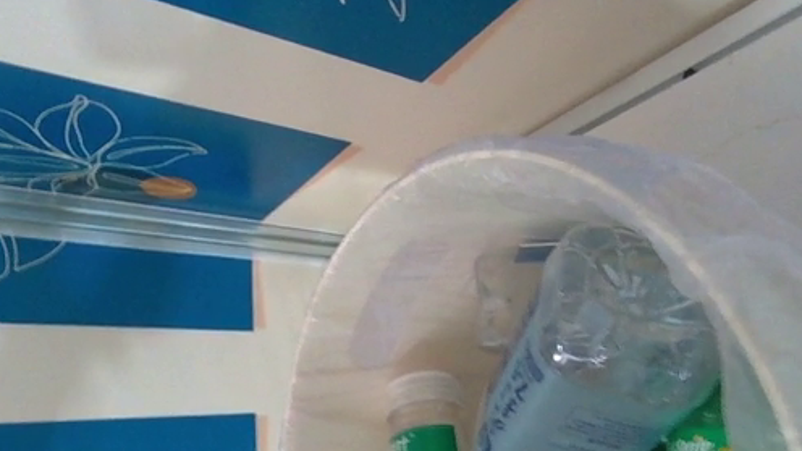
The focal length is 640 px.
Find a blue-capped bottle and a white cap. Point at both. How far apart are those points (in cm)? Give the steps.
Blue-capped bottle: at (613, 358), depth ≈ 19.7 cm
White cap: at (416, 387), depth ≈ 32.7 cm
Offset across the image ≈ 6.7 cm
Depth offset = 32.7 − 19.7 = 13.0 cm
Straight-line distance = √(offset across the image² + depth offset²) = √(6.7² + 13.0²) = 14.6 cm
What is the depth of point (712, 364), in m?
0.192
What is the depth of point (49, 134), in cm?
58.0
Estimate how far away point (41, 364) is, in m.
0.694
